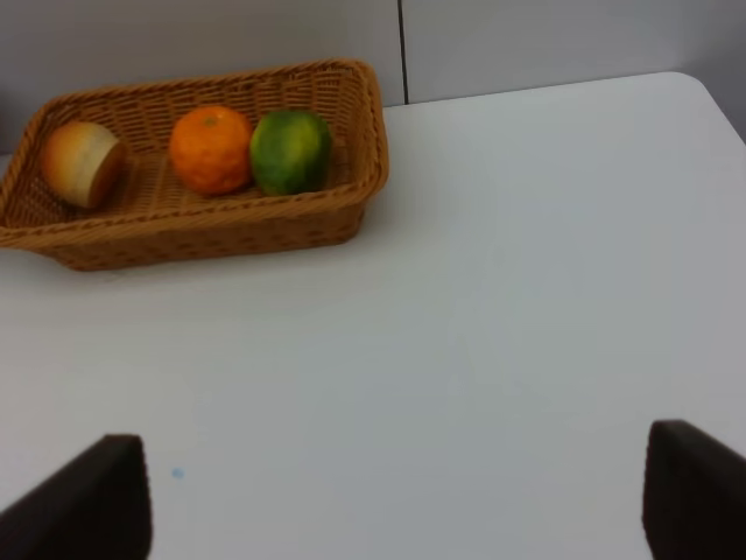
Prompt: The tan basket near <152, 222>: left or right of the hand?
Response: left

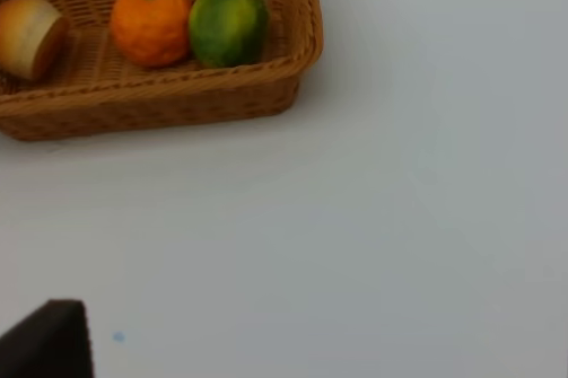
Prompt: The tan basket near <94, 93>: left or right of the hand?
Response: left

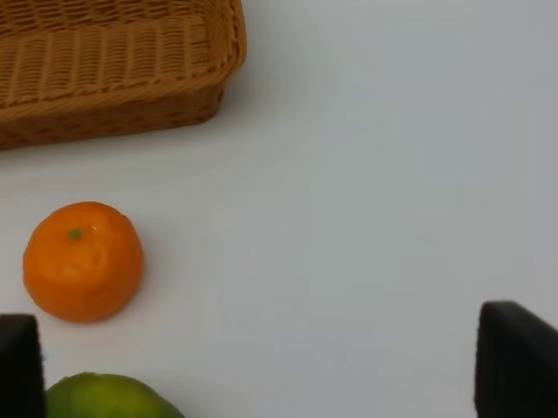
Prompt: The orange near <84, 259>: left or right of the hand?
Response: left

